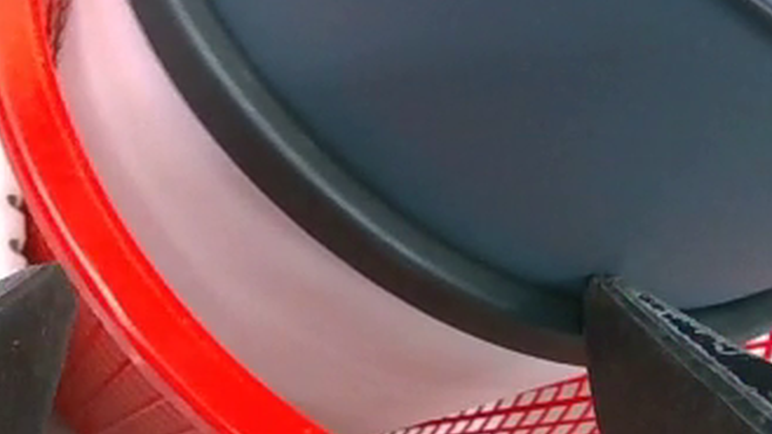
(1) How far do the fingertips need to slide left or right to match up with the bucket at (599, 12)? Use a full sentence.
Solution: Compared with the fingertips, the bucket at (599, 12) sits off to the side by 3.3 centimetres right.
